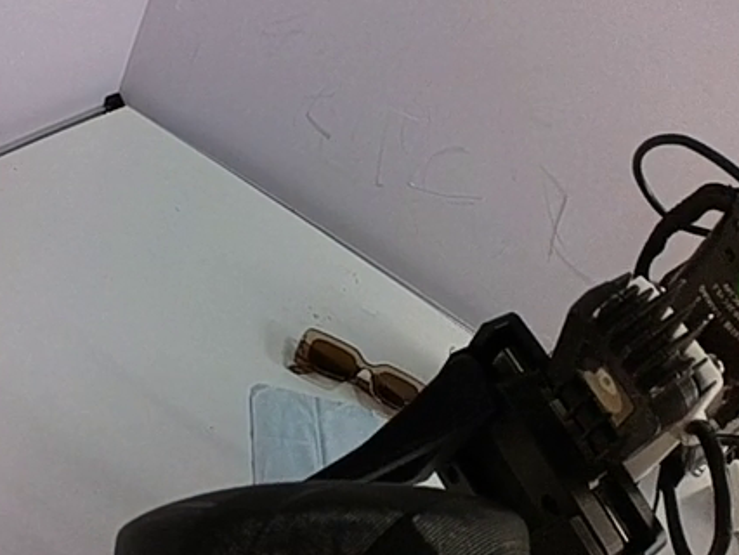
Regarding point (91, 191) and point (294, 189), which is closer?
point (91, 191)

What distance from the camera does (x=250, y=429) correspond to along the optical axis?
1.643 feet

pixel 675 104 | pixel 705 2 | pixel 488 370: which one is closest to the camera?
pixel 488 370

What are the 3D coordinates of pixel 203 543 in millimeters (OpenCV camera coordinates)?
(-18, 29, 58)

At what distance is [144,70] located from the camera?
797mm

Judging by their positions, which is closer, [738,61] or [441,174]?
[738,61]

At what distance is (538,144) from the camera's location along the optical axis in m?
0.703

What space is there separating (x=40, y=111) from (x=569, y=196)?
2.268 feet

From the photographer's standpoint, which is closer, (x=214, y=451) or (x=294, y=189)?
(x=214, y=451)

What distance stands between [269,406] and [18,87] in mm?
478

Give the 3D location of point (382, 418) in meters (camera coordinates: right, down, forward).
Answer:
(0.015, 0.143, 0.591)

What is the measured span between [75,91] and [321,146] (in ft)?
1.160

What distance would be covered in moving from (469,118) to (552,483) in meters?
0.599

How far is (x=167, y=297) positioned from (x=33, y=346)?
0.153 metres

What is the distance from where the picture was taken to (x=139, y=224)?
24.46 inches

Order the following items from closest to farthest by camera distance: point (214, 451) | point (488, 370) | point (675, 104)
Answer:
point (488, 370)
point (214, 451)
point (675, 104)

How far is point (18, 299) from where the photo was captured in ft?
1.530

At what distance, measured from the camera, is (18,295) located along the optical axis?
468 mm

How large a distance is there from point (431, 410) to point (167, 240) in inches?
19.95

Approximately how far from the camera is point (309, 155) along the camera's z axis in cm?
79.4

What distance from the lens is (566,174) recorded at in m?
0.709

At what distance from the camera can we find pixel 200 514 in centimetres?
6.2

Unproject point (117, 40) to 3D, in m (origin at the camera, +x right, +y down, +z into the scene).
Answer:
(-0.347, -0.338, 0.734)
